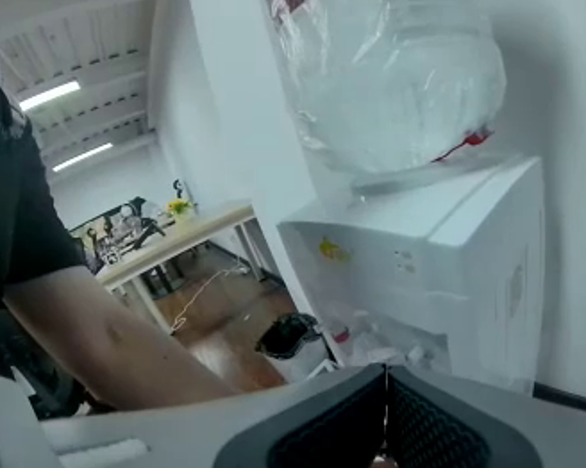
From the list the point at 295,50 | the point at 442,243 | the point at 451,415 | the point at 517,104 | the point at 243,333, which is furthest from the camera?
the point at 243,333

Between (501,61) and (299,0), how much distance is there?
0.726ft

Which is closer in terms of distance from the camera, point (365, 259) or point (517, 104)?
point (365, 259)

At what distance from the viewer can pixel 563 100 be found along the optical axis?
28.3 centimetres

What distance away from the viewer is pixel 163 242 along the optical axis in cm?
147.3

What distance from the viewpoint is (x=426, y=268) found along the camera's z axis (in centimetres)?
18.9

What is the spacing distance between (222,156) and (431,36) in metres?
2.006

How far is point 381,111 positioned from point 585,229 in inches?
18.36

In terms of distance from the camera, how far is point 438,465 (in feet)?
0.196

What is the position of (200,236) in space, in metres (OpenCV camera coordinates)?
(-0.465, 0.012, 1.431)

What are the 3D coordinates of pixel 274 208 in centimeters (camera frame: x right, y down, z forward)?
(-6.6, -8.9, 97.4)

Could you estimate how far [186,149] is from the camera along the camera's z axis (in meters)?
2.996

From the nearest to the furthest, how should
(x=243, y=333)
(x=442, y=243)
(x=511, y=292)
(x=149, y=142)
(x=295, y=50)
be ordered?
(x=442, y=243) → (x=511, y=292) → (x=295, y=50) → (x=243, y=333) → (x=149, y=142)

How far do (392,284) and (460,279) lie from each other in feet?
0.240

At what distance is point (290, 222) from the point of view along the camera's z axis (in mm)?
353

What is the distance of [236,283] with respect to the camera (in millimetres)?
2583

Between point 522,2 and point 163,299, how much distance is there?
11.318 ft

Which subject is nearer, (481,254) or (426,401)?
(426,401)

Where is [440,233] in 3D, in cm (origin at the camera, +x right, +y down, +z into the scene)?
(10.8, -0.1, 18.0)

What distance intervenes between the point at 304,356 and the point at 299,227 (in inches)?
37.00

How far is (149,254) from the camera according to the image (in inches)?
52.93

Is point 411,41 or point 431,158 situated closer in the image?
point 411,41

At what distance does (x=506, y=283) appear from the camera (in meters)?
0.208
